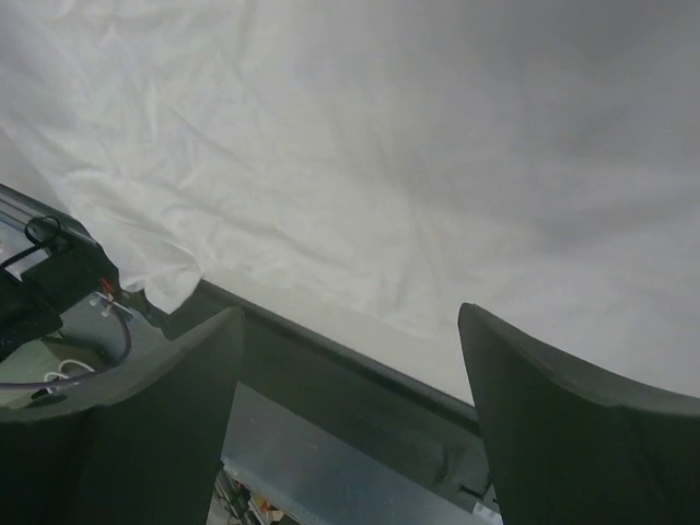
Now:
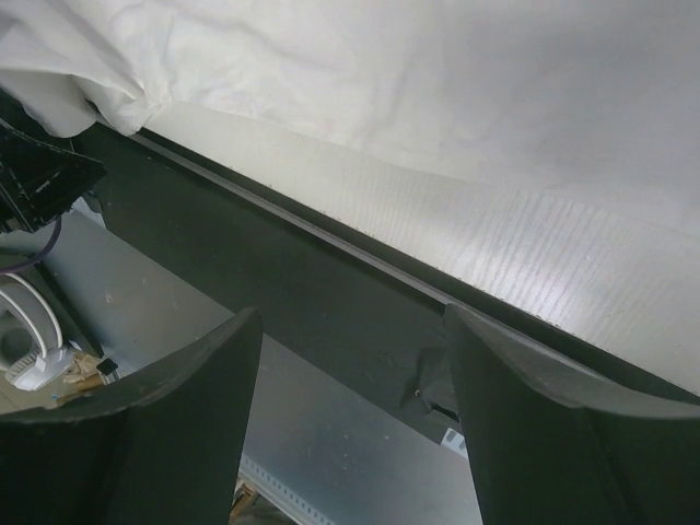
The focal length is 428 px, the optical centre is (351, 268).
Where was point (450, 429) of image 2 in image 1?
[478, 503]
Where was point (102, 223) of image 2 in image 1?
[161, 333]
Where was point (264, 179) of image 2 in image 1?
[300, 324]
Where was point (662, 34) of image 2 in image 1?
[584, 287]
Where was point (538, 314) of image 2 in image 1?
hidden
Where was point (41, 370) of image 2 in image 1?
hidden
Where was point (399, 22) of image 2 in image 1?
[396, 250]
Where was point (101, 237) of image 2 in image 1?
[158, 339]
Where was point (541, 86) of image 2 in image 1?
[508, 302]
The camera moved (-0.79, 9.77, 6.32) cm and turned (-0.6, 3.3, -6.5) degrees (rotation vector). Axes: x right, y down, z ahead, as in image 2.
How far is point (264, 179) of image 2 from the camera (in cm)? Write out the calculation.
Same point in image 1: (300, 324)
Lens distortion: small
Corrected for the turn = (300, 324) rotated by (0.6, -3.3, 6.5) degrees = (269, 312)
Parallax in y = 312 − 179 = 133 px
Pixels from centre = 312 − 268 = 44 px
Depth = (focal length × move down − pixels from centre × move ahead) ÷ parallax = (428 × 9.77 − 44 × 6.32) ÷ 133 = (4181.56 − 278.08) ÷ 133 = 3903.48 ÷ 133 = 29.3 cm
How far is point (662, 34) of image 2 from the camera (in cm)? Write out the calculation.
Same point in image 1: (584, 287)
Lens distortion: small
Corrected for the turn = (584, 287) rotated by (0.6, -3.3, 6.5) degrees = (550, 306)
Parallax in y = 306 − 34 = 272 px
Pixels from centre = 306 − 268 = 38 px
Depth = (focal length × move down − pixels from centre × move ahead) ÷ parallax = (428 × 9.77 − 38 × 6.32) ÷ 272 = (4181.56 − 240.16) ÷ 272 = 3941.4 ÷ 272 = 14.5 cm
